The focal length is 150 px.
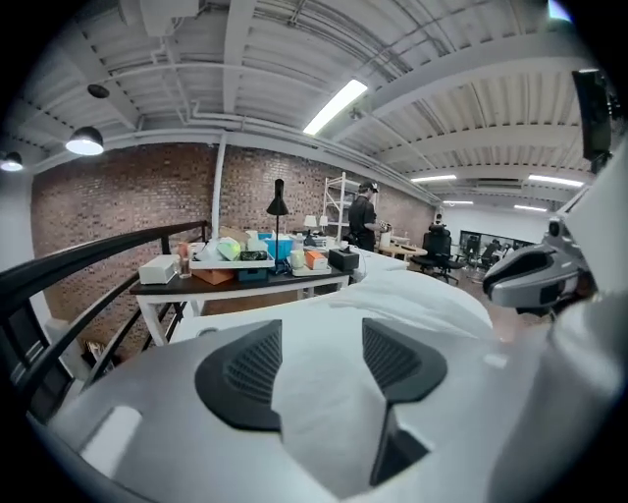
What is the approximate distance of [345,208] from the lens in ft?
10.631

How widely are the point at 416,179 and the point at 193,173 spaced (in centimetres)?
505.0

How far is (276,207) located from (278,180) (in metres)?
0.178

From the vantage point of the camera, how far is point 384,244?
6.974 ft

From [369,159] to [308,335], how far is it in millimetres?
3634

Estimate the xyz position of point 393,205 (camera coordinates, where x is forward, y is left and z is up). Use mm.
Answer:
(4371, -2434, 1364)

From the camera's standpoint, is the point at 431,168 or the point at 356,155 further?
the point at 431,168

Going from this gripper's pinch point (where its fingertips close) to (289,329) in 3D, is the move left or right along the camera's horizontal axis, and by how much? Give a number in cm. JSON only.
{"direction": "left", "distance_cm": 8.1}

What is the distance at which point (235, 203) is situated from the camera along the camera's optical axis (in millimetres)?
2369

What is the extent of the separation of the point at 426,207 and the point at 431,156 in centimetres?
327.2

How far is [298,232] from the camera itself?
2614mm

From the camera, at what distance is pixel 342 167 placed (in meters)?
3.223

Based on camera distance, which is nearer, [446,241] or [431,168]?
[446,241]

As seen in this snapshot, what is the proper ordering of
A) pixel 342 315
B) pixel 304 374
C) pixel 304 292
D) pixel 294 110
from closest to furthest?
pixel 304 374
pixel 342 315
pixel 304 292
pixel 294 110

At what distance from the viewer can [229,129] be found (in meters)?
2.005

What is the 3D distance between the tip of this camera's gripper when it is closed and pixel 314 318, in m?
0.336

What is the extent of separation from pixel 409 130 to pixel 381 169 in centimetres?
134.4

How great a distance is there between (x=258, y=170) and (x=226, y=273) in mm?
2497

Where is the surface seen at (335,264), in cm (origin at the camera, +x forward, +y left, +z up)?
(98.4, -11.5, -11.0)

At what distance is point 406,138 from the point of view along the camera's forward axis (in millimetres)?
2413

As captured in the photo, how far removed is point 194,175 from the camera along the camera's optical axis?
76.70 inches

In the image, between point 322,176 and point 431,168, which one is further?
point 431,168

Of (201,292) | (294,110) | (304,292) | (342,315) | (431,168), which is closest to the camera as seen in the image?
(342,315)

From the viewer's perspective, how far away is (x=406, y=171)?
162.04 inches

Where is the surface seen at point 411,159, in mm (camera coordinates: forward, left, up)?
(3249, -2507, 2379)

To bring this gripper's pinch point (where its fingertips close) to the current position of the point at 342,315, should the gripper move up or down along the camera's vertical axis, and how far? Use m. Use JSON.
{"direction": "down", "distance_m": 0.152}

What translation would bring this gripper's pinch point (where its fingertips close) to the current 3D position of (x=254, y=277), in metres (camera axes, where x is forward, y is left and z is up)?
(0.555, 0.307, -0.085)
